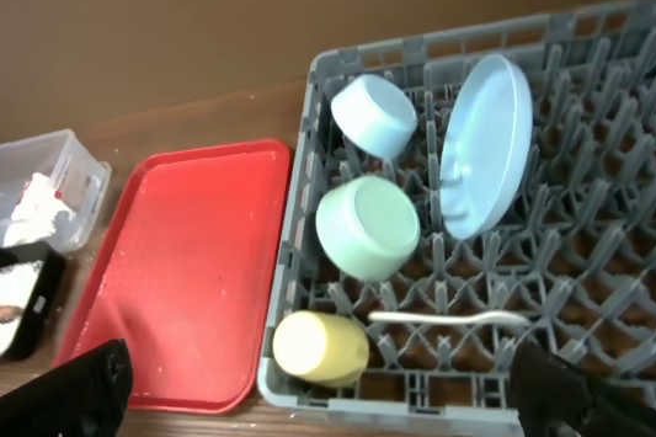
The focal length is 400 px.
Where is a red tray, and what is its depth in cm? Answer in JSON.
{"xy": [175, 294], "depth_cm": 55.5}
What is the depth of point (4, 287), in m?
0.651
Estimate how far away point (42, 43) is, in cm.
70.2
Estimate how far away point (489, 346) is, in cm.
41.2
